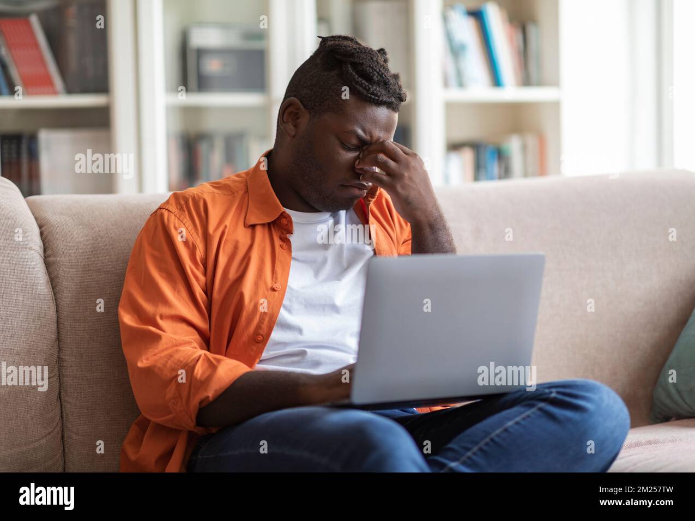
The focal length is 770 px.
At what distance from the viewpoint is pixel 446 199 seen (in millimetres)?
1654

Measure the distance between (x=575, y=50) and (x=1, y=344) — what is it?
2170mm

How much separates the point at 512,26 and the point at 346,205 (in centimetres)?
166

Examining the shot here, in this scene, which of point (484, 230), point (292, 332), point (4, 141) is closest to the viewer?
point (292, 332)

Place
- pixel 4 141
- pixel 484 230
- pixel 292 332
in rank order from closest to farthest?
pixel 292 332, pixel 484 230, pixel 4 141

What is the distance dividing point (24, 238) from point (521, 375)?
2.87 feet

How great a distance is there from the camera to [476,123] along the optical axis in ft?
9.60

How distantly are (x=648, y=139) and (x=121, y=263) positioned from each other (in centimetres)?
211

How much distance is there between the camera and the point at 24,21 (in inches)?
95.0

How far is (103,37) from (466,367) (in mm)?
1875

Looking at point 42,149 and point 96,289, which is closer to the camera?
point 96,289

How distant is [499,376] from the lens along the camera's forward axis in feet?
3.63

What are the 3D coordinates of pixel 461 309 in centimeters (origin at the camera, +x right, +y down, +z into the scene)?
(15, 7, 102)

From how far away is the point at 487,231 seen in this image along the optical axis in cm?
164

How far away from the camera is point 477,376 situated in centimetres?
107

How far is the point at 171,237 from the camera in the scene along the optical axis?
4.06 feet

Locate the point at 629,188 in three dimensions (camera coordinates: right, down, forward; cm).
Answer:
(63, -16, 174)

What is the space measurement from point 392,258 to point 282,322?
1.17ft

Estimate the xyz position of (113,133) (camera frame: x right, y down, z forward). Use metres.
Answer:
(-0.74, -0.40, 2.45)

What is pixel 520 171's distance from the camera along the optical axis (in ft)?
9.27

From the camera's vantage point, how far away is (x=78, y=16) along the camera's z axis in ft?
8.04

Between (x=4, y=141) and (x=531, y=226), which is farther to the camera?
(x=4, y=141)

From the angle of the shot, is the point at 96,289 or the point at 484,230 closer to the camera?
the point at 96,289
